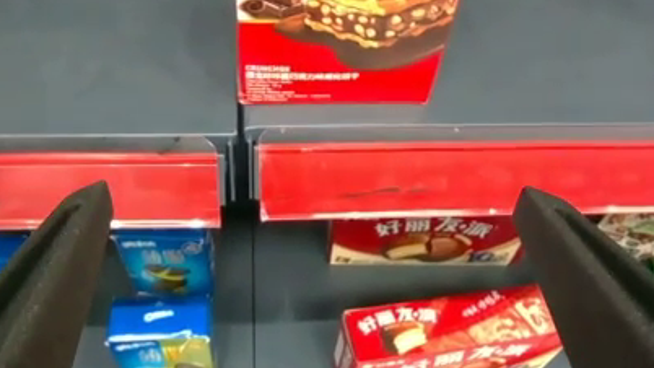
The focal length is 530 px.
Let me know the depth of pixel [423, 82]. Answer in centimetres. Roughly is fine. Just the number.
26

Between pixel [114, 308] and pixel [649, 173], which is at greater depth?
pixel [114, 308]

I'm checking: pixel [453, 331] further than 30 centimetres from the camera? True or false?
True

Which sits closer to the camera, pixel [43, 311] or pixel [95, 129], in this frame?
pixel [43, 311]

